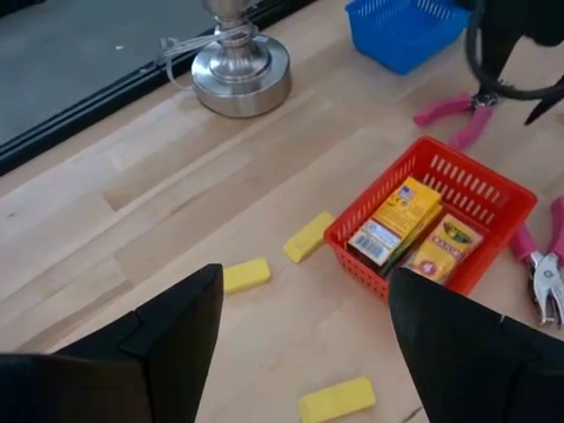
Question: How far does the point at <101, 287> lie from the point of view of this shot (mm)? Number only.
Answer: 366

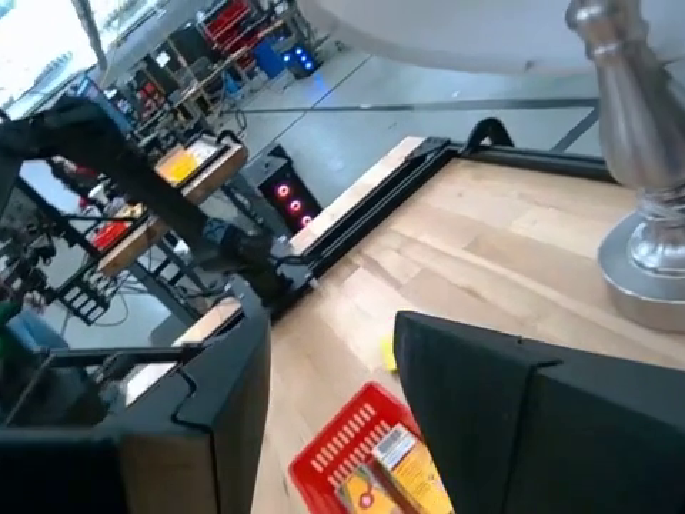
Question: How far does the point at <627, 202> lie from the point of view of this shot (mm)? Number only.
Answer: 507

